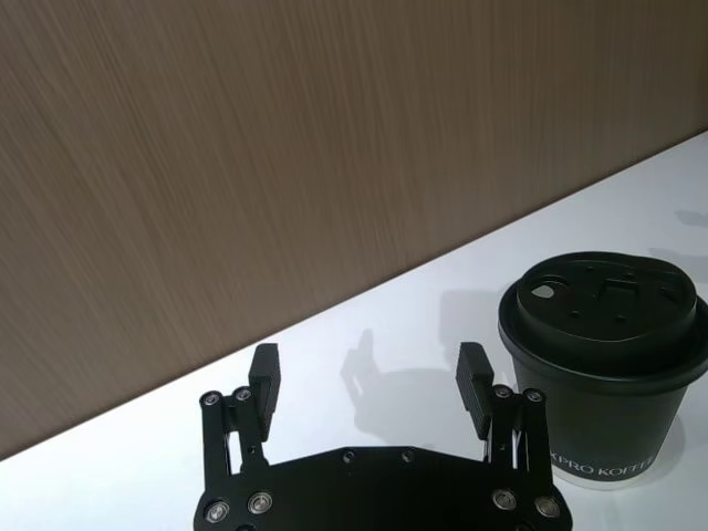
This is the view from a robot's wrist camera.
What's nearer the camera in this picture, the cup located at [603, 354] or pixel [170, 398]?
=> The cup located at [603, 354].
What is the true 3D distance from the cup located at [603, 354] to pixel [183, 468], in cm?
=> About 28.1 cm.
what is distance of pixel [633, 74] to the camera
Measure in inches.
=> About 19.8 in.
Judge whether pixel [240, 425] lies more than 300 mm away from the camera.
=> No.
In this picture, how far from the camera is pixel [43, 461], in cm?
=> About 34.3 cm.
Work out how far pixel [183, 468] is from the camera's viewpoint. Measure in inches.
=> About 12.2 in.
